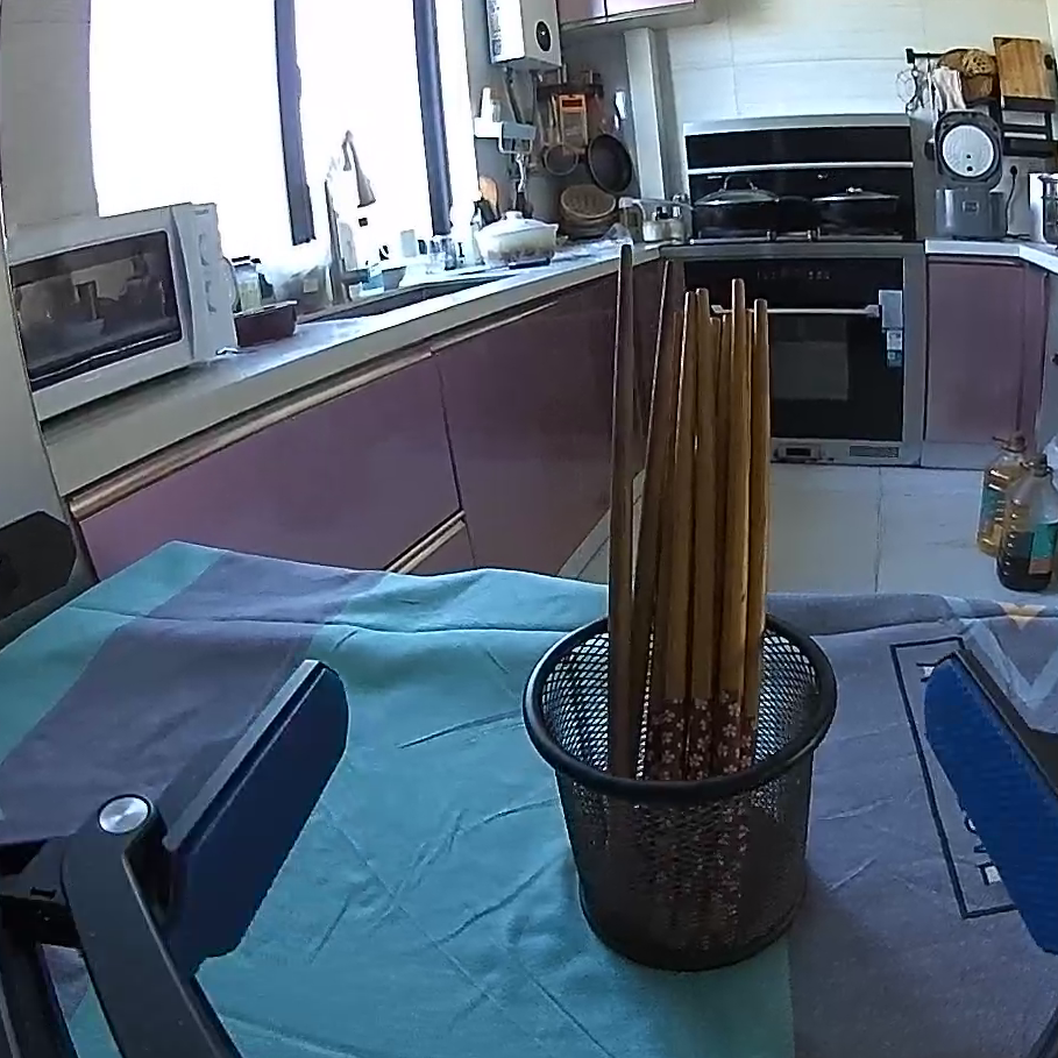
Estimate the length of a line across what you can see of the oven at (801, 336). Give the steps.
Real size ≈ 74.4 cm
Endpoints: (801, 242), (801, 460)
Apparent size = 460 − 242 = 218 px
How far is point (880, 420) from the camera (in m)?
2.315
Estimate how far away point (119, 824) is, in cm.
5.8
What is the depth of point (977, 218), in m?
2.024
